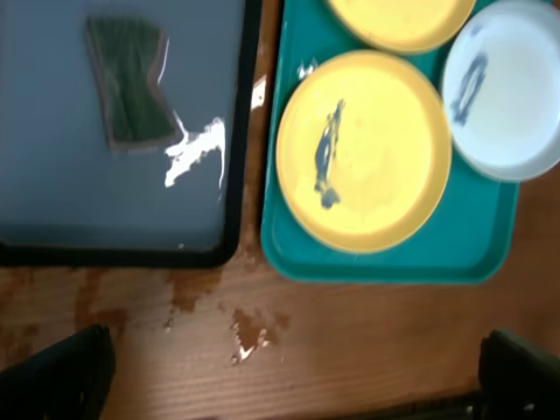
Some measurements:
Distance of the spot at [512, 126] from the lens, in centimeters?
I'd say 41.5 cm.
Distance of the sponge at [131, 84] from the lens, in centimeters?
I'd say 29.6 cm.
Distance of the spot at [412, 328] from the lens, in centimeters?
I'd say 41.9 cm.
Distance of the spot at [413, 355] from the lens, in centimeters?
I'd say 42.5 cm.
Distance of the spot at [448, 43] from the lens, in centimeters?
I'd say 38.2 cm.
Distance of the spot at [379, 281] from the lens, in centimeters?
I'd say 38.8 cm.
